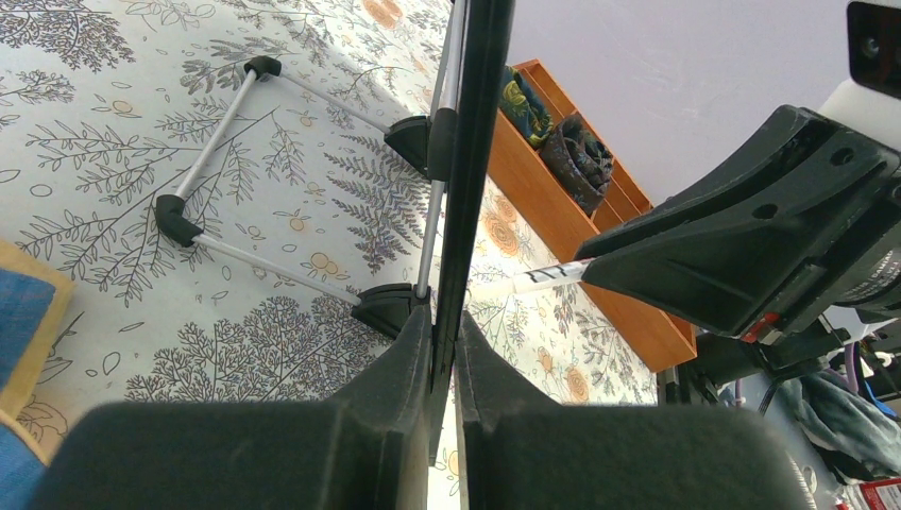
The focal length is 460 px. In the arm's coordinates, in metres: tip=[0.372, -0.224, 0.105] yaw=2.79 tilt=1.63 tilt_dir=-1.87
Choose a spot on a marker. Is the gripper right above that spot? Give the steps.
Marker: at (564, 273)
Spot straight below the gripper: (302, 422)
Error right in the image: about 0.076 m
Error up in the image: about 0.065 m
Image right, in the arm's axes = (cos(yaw), sin(yaw)) = (cos(2.79), sin(2.79)) = (-0.939, 0.344)
Image up, in the arm's axes = (-sin(yaw), cos(yaw)) = (-0.344, -0.939)
Move = error right * image right + error up * image up = 0.076 * (-0.939, 0.344) + 0.065 * (-0.344, -0.939) = (-0.094, -0.035) m
Goal = tip + move = (0.372, -0.224) + (-0.094, -0.035) = (0.278, -0.259) m
Distance to move = sqrt((-0.094)^2 + (-0.035)^2) = 0.100 m
Lined up (within 0.02 m)? 0.100 >= 0.02, so no
